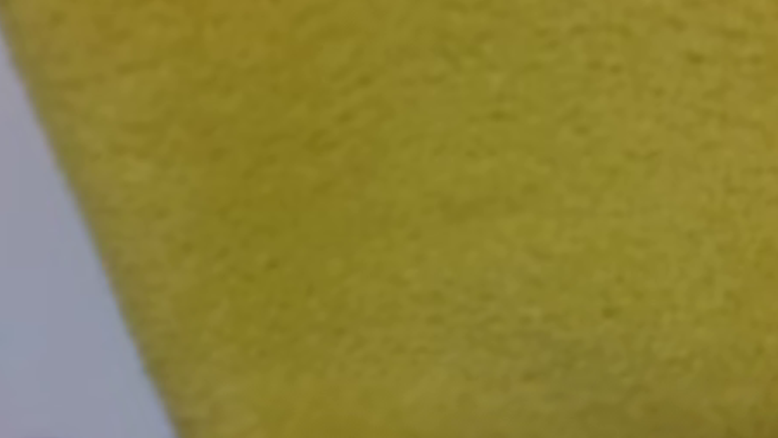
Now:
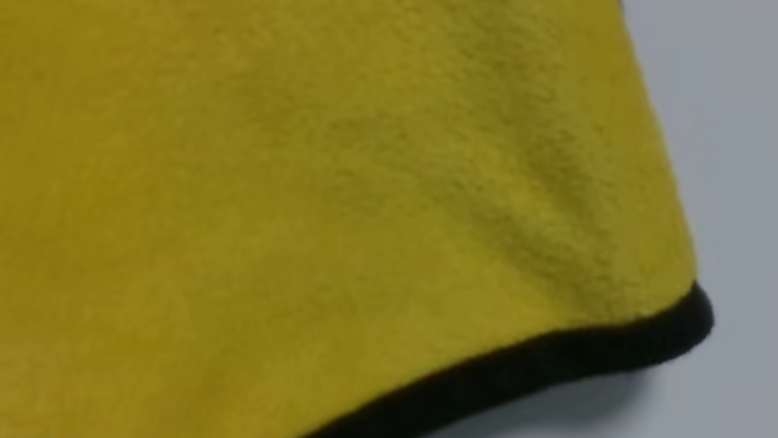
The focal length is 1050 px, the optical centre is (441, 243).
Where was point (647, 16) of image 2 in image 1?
out of view
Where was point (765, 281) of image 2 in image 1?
out of view
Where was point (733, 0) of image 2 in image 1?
out of view
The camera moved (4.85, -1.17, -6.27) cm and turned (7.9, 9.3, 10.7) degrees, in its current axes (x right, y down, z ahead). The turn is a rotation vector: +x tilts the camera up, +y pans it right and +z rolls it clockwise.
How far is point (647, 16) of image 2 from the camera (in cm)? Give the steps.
Match in image 1: out of view, so can't triangulate
Depth ≈ 20.1 cm
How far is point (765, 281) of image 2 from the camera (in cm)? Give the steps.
Match in image 1: out of view, so can't triangulate
Depth ≈ 21.1 cm
